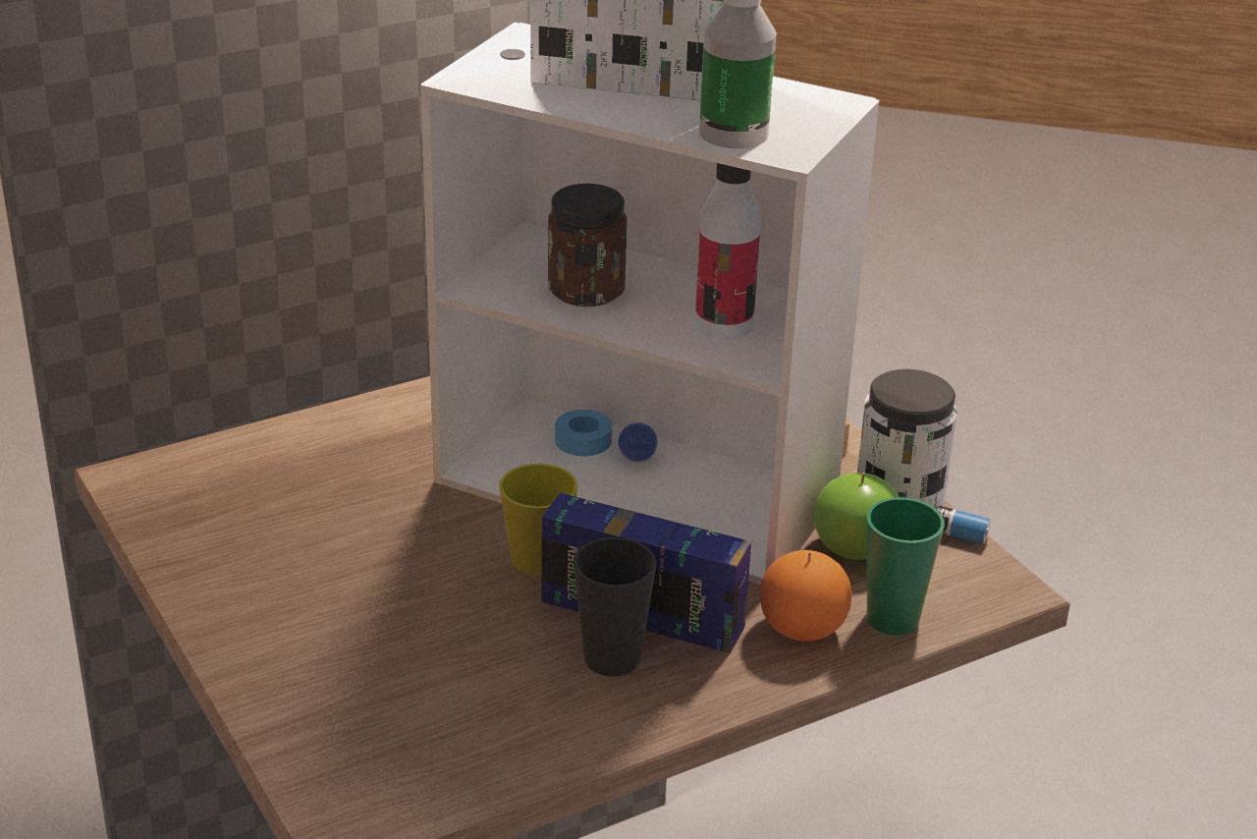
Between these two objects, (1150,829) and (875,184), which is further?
(875,184)

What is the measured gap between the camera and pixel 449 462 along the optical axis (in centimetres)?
193.9

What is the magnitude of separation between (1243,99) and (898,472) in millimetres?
3124

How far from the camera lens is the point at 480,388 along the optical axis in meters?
1.960

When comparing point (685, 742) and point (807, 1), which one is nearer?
point (685, 742)

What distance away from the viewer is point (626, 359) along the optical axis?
1972 millimetres

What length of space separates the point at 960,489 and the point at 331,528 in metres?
1.797

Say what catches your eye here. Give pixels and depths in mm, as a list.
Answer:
- box (683, 576): 1702 mm
- ball (637, 442): 1938 mm

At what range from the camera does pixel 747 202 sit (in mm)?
1704

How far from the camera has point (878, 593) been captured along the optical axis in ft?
5.693

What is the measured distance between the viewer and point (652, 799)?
8.991 ft

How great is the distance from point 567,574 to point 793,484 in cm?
22.3

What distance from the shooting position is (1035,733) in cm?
290.9

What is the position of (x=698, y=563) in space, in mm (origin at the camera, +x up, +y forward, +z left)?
(-124, 1689, -61)

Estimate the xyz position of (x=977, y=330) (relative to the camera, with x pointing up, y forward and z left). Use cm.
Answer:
(17.8, 391.6, -70.0)

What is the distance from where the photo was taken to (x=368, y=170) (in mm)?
2008

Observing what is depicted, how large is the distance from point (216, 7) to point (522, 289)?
392 mm

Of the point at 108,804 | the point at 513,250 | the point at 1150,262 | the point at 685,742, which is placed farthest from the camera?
the point at 1150,262
